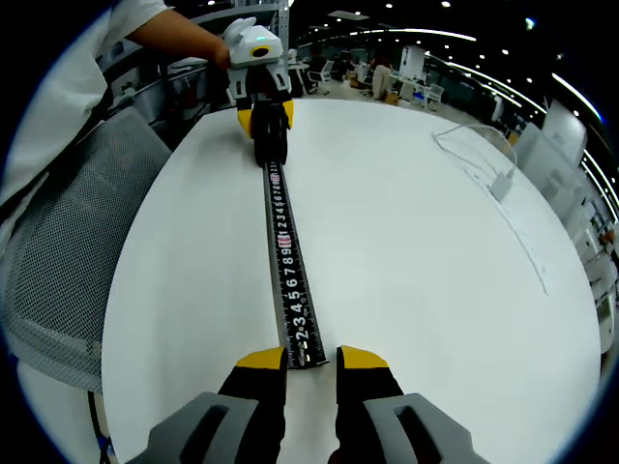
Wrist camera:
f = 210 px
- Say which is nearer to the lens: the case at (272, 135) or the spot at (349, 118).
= case at (272, 135)
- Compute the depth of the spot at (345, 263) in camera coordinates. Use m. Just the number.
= 0.174
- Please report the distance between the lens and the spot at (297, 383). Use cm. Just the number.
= 11.5
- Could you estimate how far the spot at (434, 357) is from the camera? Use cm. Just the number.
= 12.4
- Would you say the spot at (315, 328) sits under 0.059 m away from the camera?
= No.
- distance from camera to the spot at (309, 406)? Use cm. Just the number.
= 10.5
